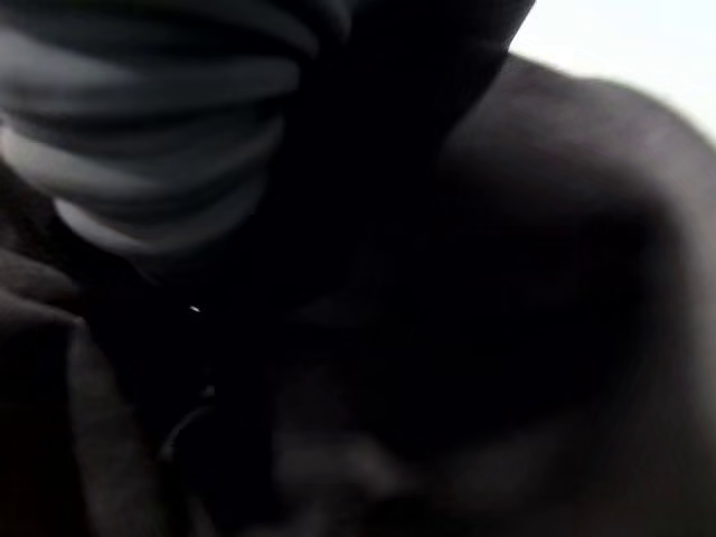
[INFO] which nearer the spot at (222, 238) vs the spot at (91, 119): The spot at (91, 119)
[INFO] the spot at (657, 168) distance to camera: 12 cm
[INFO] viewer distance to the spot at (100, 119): 6 cm
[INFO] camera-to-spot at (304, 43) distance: 7 cm
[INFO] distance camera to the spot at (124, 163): 7 cm
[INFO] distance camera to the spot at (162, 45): 5 cm
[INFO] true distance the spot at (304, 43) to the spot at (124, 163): 4 cm
